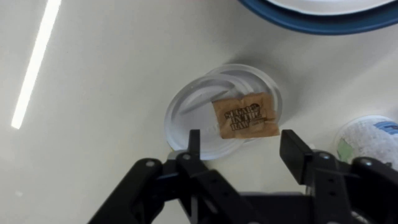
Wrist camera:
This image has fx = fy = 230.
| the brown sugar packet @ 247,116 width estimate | 5.8 cm |
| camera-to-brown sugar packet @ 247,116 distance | 22.3 cm |
